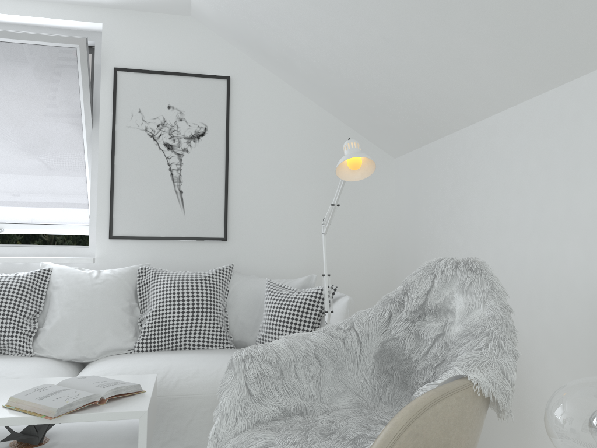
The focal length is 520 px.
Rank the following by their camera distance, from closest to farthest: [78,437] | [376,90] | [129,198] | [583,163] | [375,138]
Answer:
[78,437] → [583,163] → [376,90] → [129,198] → [375,138]

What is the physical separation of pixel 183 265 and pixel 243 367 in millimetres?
1786

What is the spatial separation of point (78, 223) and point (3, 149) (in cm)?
67

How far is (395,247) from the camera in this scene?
11.6 ft

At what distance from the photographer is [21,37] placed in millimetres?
3019

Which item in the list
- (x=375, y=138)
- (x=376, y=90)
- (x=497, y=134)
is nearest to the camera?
(x=497, y=134)

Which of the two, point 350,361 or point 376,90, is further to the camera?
point 376,90

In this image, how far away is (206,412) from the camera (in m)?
2.21

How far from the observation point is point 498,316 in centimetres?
150

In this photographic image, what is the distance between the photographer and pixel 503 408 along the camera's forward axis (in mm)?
1267

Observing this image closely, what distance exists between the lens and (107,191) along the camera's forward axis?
10.5ft

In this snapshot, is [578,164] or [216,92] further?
[216,92]

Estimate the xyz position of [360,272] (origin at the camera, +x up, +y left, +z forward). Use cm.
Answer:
(-33, -42, 350)

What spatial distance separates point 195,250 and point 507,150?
193 centimetres

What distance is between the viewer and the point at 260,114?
11.2 feet

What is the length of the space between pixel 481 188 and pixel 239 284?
1379 mm

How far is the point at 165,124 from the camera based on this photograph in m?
3.28

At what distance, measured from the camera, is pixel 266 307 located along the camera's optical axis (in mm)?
2627

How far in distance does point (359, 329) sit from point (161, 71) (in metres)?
2.29

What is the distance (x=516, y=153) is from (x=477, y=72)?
387 millimetres

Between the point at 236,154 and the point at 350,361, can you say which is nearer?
the point at 350,361

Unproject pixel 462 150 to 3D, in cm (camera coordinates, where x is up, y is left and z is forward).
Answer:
(38, -85, 269)

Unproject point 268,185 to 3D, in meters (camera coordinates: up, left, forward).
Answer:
(0.25, 0.20, 3.40)
